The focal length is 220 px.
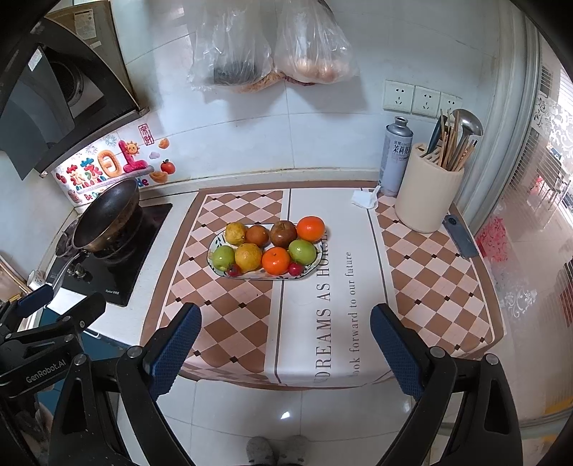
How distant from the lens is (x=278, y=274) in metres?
0.475

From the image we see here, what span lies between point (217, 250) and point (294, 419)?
95.3 centimetres

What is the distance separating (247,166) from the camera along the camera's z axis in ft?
2.254

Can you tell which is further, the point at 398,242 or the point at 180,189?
the point at 180,189

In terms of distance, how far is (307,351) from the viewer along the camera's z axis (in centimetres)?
38.6

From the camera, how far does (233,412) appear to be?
0.888 metres

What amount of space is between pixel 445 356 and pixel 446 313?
446 mm

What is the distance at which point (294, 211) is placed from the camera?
0.626m

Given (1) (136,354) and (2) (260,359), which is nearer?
(1) (136,354)

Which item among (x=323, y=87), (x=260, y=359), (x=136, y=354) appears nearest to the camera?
(x=136, y=354)

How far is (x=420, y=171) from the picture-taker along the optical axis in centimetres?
42.1

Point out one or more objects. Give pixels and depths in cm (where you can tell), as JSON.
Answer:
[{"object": "oval patterned plate", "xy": [214, 246]}, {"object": "spray can", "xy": [396, 156], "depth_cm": 51.8}, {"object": "cream utensil holder", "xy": [428, 195], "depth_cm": 43.9}, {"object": "white scrap", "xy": [365, 199], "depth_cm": 61.1}]

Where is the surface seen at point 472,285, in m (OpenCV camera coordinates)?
(0.477, 0.106, 0.403)

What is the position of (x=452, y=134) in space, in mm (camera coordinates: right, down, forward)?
(383, -249, 348)

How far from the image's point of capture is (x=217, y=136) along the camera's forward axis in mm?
596

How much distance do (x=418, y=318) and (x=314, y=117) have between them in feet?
1.862

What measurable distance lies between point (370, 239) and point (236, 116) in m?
0.499

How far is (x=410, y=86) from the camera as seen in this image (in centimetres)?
41.0
